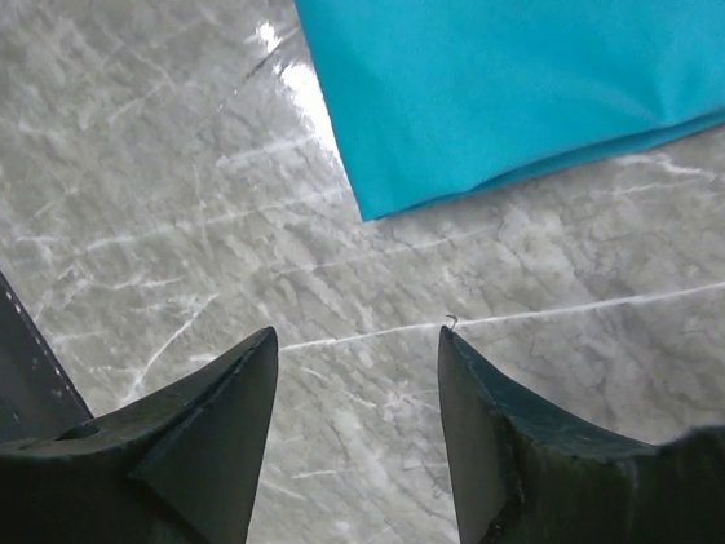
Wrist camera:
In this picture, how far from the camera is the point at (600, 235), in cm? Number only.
21.3

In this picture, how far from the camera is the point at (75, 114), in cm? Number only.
30.5

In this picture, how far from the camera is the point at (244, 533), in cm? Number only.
11.4

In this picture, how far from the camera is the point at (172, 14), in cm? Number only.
26.8

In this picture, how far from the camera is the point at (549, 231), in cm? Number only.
22.0

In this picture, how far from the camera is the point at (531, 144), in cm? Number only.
18.6

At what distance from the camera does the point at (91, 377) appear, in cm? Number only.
34.6

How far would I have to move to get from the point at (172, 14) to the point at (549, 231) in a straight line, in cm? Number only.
22.1

